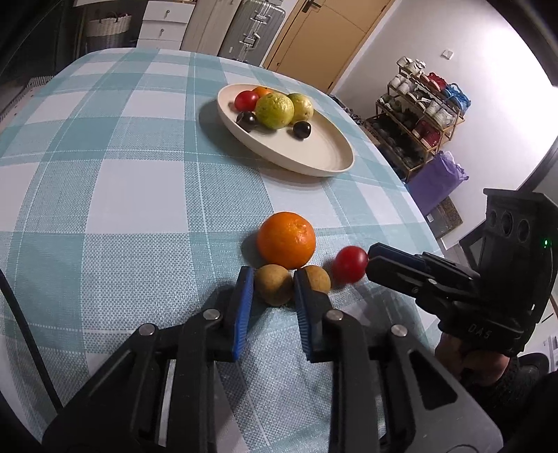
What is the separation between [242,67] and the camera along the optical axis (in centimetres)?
41.6

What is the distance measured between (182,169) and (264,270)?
0.364ft

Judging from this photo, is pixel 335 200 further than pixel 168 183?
Yes

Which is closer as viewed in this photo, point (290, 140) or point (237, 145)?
point (237, 145)

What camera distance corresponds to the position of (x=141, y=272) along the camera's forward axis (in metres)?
0.109

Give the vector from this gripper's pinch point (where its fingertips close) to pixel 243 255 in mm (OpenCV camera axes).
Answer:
(-21, -8, 18)

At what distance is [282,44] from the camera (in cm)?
163.4

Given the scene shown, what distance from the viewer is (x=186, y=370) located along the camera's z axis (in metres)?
0.049

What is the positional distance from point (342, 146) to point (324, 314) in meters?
0.275

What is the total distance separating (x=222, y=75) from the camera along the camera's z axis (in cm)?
33.4

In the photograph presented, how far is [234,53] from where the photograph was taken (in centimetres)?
123.5

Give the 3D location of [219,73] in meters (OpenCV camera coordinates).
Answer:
(-0.106, -0.282, 0.338)

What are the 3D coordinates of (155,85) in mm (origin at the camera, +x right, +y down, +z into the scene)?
(-170, -190, 230)

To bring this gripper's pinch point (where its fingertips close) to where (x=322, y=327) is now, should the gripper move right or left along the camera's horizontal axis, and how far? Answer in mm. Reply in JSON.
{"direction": "right", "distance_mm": 20}

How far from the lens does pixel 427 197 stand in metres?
1.239

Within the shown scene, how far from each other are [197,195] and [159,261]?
63mm

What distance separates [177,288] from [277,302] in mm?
62

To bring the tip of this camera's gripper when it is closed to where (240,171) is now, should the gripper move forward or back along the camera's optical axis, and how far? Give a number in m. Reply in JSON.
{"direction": "forward", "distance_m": 0.066}

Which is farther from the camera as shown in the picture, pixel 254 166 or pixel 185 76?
pixel 185 76

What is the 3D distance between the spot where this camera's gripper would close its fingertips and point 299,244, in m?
0.025

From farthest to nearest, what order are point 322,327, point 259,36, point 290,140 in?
point 259,36 → point 290,140 → point 322,327

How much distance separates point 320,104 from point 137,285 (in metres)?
0.518

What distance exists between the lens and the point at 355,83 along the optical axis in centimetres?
198.8

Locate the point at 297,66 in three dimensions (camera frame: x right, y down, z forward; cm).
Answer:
(26.2, -165.6, 190.8)

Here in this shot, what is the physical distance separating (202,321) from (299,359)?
0.083 metres

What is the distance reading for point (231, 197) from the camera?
17.5 centimetres

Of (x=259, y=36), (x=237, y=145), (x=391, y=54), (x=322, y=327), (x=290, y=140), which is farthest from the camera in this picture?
(x=391, y=54)
